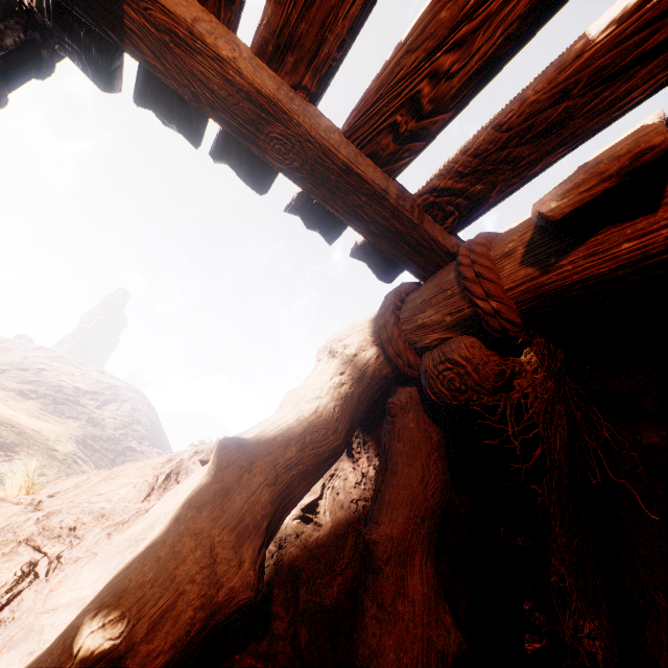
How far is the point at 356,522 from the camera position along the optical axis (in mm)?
1852

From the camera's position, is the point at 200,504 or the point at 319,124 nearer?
the point at 200,504

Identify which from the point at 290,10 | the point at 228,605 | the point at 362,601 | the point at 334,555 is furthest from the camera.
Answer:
the point at 334,555

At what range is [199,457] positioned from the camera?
423cm

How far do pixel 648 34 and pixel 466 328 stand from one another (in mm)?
1078

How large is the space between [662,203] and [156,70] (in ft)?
6.04

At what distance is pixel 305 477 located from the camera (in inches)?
57.6

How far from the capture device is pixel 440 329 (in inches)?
62.7

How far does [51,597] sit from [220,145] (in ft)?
7.44

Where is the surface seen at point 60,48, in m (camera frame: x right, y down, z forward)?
(-1.24, -1.29, 1.51)

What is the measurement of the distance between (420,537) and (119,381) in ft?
297

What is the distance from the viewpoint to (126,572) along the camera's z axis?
3.45 ft

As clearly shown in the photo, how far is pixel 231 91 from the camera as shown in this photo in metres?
1.34

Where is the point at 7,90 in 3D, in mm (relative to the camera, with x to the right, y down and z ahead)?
(-1382, -1033, 1415)

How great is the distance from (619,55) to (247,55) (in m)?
1.29

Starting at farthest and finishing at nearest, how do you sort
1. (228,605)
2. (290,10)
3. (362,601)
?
(362,601), (290,10), (228,605)

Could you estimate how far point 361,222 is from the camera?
169 cm

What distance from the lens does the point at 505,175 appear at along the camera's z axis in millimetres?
1437

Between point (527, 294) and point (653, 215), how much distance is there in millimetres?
409

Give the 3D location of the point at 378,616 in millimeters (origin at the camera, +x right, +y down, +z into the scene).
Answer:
(179, 1140, 1349)

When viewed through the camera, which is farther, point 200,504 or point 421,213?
point 421,213

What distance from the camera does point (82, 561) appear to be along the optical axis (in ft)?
9.13
